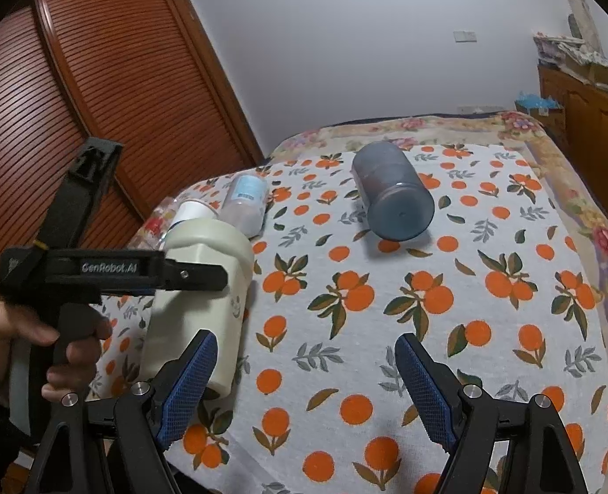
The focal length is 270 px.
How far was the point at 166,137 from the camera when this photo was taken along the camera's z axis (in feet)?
3.13

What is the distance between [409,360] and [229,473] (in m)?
0.15

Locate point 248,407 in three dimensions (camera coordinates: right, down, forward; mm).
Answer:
(-41, 117, 171)

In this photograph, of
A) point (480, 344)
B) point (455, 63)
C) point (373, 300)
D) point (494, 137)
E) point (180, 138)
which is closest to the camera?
point (480, 344)

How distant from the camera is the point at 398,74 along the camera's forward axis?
165.7 centimetres

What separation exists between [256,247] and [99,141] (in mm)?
213

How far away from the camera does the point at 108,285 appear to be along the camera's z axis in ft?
0.39

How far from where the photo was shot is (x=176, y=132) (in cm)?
100.2

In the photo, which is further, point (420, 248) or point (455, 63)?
point (455, 63)

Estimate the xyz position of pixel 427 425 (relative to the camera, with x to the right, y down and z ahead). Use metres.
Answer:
(0.043, 0.061, 0.072)

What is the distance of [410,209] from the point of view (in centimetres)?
21.9

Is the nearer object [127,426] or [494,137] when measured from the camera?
[127,426]

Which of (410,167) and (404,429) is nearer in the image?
(404,429)

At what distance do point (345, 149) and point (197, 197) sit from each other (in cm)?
80.1

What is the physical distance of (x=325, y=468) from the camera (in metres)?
0.12

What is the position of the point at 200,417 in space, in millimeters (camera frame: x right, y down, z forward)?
(-83, 134, 173)

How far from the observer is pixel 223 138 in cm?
127.2

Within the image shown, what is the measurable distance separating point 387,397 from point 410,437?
0.03 metres

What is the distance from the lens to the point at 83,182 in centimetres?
12.7

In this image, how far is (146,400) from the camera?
0.07 meters

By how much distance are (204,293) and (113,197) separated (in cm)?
88.4

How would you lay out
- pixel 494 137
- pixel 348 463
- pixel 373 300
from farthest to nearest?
pixel 494 137 > pixel 373 300 > pixel 348 463

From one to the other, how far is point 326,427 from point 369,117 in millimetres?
2250
